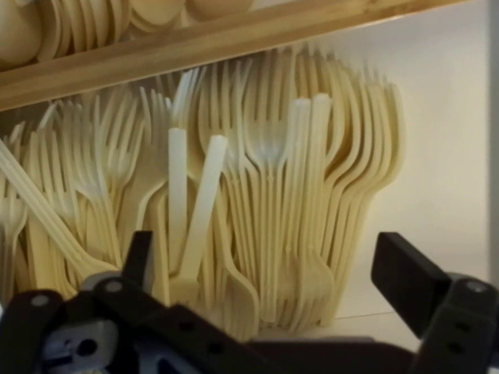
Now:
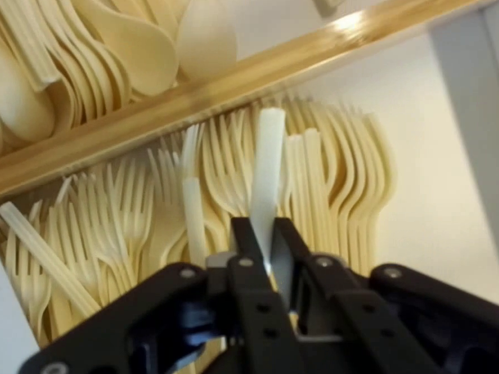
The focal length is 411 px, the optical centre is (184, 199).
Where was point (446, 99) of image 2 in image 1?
[485, 81]
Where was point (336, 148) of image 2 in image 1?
[346, 118]
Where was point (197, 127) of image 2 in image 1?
[196, 71]
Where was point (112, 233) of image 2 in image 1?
[93, 169]
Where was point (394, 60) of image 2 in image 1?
[439, 25]
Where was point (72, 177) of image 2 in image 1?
[58, 103]
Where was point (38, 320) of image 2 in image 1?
[14, 239]
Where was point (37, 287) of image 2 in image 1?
[13, 210]
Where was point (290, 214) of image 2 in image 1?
[281, 181]
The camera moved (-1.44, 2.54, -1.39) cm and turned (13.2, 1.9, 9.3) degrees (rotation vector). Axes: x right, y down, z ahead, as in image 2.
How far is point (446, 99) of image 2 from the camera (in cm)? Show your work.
Same point in image 1: (485, 81)
Lens distortion: small
With the camera's turn undone = (485, 81) rotated by (-13.2, -1.9, -9.3) degrees = (437, 138)
Disparity in y = 138 − 99 = 39 px
Pixels from centre = 138 − 199 = -61 px
Depth = (focal length × move down − pixels from centre × move ahead) ÷ disparity = (411 × 2.54 − (-61) × (-1.39)) ÷ 39 = (1043.94 − 84.79) ÷ 39 = 959.15 ÷ 39 = 24.6 cm
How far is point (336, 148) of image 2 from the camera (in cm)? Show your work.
Same point in image 1: (346, 118)
Lens distortion: small
With the camera's turn undone = (346, 118) rotated by (-13.2, -1.9, -9.3) degrees = (320, 191)
Disparity in y = 191 − 148 = 43 px
Pixels from centre = 191 − 199 = -8 px
Depth = (focal length × move down − pixels from centre × move ahead) ÷ disparity = (411 × 2.54 − (-8) × (-1.39)) ÷ 43 = (1043.94 − 11.12) ÷ 43 = 1032.82 ÷ 43 = 24.0 cm
